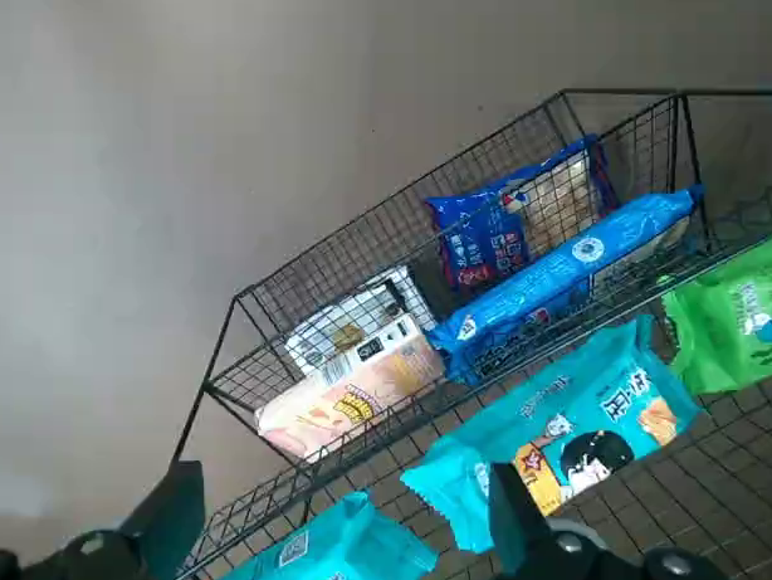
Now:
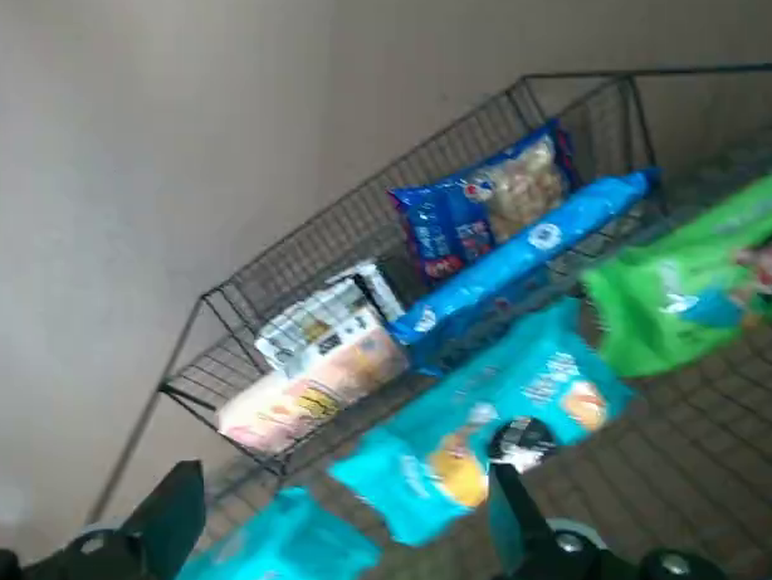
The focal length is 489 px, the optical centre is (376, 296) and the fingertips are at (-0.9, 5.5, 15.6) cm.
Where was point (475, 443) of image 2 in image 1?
[550, 454]
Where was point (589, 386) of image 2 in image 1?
[661, 402]
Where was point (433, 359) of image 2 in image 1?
[472, 368]
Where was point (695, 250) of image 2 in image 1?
out of view
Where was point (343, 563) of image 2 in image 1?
[402, 567]
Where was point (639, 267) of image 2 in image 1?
[717, 286]
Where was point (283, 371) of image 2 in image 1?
[322, 374]
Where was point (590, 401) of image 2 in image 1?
[662, 417]
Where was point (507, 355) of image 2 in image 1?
[579, 368]
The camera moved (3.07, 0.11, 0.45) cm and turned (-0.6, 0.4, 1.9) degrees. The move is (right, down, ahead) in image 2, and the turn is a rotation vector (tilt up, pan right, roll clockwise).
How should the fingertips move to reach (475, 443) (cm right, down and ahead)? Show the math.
In image 1: (550, 454)
Lens distortion: small
Without the rotation = (550, 454) rotated by (0.6, -0.4, -1.9) degrees = (551, 442)
Shift in x = 551 - 475 = 76 px
Pixels from centre = 551 - 376 = 175 px
Depth = (focal length * move right - pixels from centre * move ahead) / shift = (489 * 3.07 - 175 * 0.45) / 76 = (1501.23 - 78.75) / 76 = 1422.48 / 76 = 18.7 cm
Right of the camera = (x - centre x) * depth / focal length = (475 - 376) * 18.7 / 489 = 3.8 cm
Down from the camera = (y - centre y) * depth / focal length = (443 - 296) * 18.7 / 489 = 5.6 cm
From the fingertips = (right, down, depth) - fingertips = (3.8, 5.6, 18.7) - (-0.9, 5.5, 15.6) = (4.7, 0.1, 3.1) cm
Between the fingers? no
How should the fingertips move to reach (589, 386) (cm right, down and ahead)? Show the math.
In image 1: (661, 402)
Lens distortion: small
Without the rotation = (661, 402) rotated by (0.6, -0.4, -1.9) degrees = (659, 387)
Shift in x = 659 - 589 = 70 px
Pixels from centre = 659 - 376 = 283 px
Depth = (focal length * move right - pixels from centre * move ahead) / shift = (489 * 3.07 - 283 * 0.45) / 70 = (1501.23 - 127.35) / 70 = 1373.88 / 70 = 19.6 cm
Right of the camera = (x - centre x) * depth / focal length = (589 - 376) * 19.6 / 489 = 8.5 cm
Down from the camera = (y - centre y) * depth / focal length = (386 - 296) * 19.6 / 489 = 3.6 cm
From the fingertips = (right, down, depth) - fingertips = (8.5, 3.6, 19.6) - (-0.9, 5.5, 15.6) = (9.4, -1.9, 4.0) cm
Between the fingers? no
